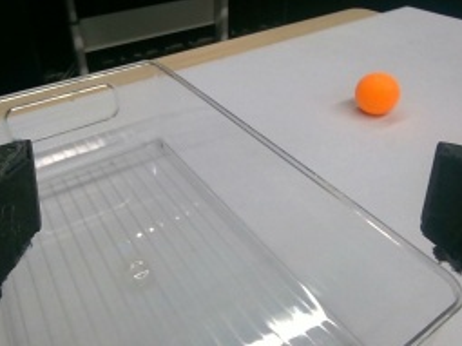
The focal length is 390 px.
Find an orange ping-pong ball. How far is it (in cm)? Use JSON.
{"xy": [377, 89], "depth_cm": 36.8}
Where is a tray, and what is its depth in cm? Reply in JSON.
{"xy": [205, 247], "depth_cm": 25.7}
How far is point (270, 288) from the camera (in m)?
0.229
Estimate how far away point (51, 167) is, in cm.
33.6
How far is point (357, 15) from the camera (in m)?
0.728
